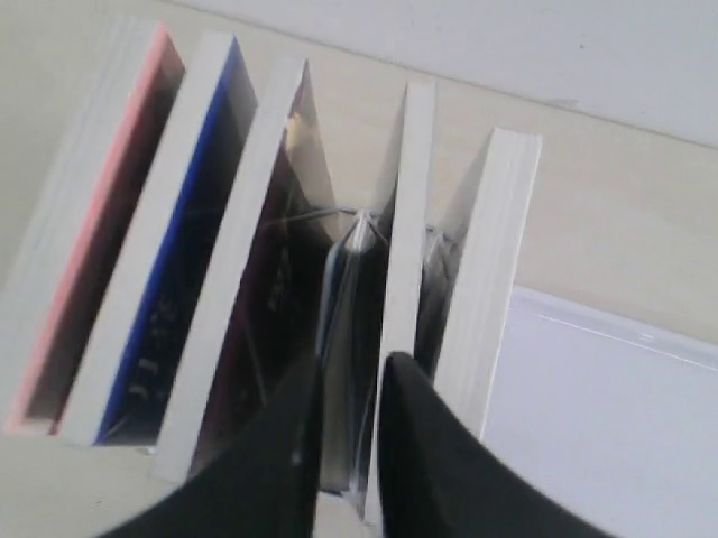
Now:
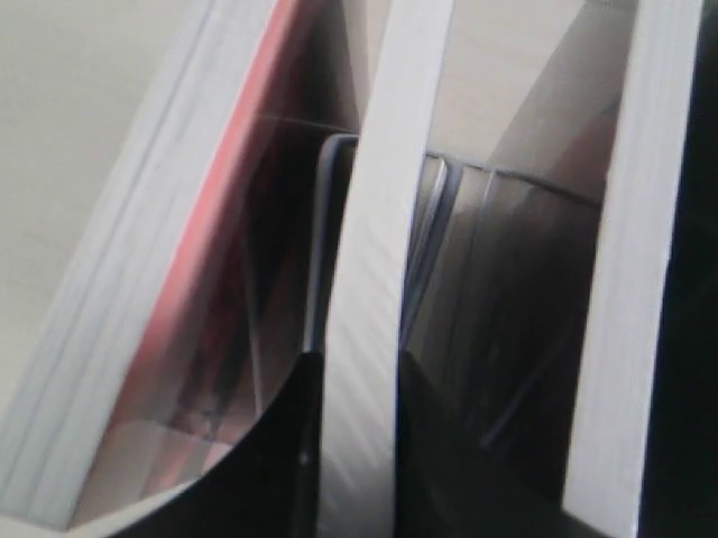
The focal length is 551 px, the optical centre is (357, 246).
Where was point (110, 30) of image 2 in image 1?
[44, 112]
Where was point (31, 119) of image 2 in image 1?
out of view
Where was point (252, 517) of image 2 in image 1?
on the gripper
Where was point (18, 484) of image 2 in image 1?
out of view
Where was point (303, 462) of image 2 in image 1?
on the gripper
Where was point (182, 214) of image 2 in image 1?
[62, 273]
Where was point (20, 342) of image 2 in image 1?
out of view
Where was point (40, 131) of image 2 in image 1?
out of view
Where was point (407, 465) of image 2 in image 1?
on the gripper
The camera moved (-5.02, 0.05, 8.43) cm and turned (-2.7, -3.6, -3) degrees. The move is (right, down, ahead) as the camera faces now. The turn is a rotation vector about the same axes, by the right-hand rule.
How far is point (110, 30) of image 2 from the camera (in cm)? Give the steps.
In image 1: (44, 112)
Lens distortion: small
Without the rotation = (44, 112) rotated by (2.7, 3.6, 3) degrees = (92, 74)
Disparity in y = 74 − 30 = 44 px
Pixels from centre = 74 − 246 = -172 px
Depth = (focal length × move down − pixels from centre × move ahead) ÷ disparity = (551 × 0.05 − (-172) × 8.43) ÷ 44 = (27.55 − (-1449.96)) ÷ 44 = 1477.51 ÷ 44 = 33.6 cm
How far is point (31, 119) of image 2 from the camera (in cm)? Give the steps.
In image 1: out of view, so can't triangulate
Depth ≈ 32.7 cm
